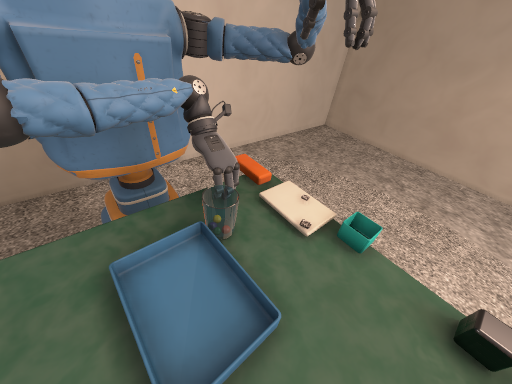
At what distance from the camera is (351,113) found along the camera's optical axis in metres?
3.144

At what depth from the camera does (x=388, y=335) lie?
0.313 metres

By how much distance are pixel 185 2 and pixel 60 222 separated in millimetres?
1783

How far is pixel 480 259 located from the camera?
156.9 cm

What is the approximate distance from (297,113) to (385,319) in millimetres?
2960

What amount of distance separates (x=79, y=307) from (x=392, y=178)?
108.93 inches

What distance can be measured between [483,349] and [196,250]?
44.6 centimetres

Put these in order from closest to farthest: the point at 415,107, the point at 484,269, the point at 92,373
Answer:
the point at 92,373, the point at 484,269, the point at 415,107

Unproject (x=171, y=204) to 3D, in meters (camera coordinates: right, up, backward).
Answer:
(-0.194, -0.029, -0.479)

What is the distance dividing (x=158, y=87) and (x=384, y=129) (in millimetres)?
3234

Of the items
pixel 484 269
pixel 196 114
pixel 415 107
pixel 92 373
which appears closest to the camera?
pixel 92 373

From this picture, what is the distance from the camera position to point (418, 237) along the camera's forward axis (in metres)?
1.681

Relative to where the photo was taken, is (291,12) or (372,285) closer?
(372,285)

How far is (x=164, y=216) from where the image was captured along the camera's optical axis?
0.449 meters

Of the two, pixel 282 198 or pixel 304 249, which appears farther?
pixel 282 198

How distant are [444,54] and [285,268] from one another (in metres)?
3.090

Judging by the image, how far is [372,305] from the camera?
346 millimetres

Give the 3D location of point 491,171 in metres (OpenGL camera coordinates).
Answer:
(2.493, 0.217, -2.212)

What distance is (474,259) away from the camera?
156.3 cm

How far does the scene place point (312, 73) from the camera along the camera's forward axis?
2.711 meters

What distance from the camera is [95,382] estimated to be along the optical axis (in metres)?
0.241

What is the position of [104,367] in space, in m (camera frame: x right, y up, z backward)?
(-0.183, -0.212, -0.252)

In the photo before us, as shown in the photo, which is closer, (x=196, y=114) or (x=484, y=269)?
(x=196, y=114)
